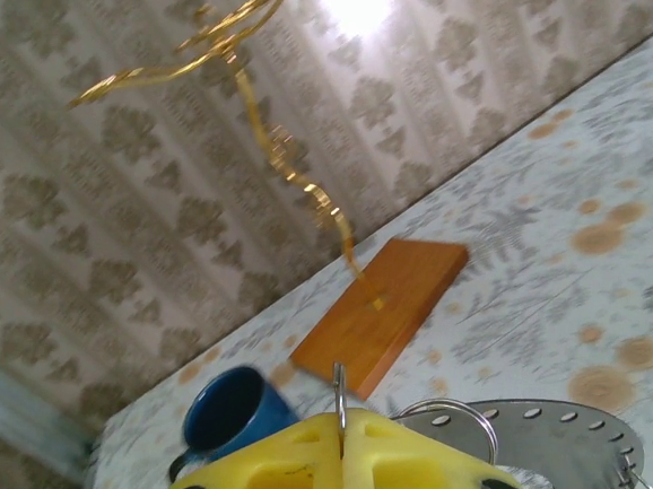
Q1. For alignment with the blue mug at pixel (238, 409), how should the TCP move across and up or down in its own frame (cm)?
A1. left 9.7 / down 23.7

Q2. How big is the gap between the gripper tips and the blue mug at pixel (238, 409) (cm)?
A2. 36.4

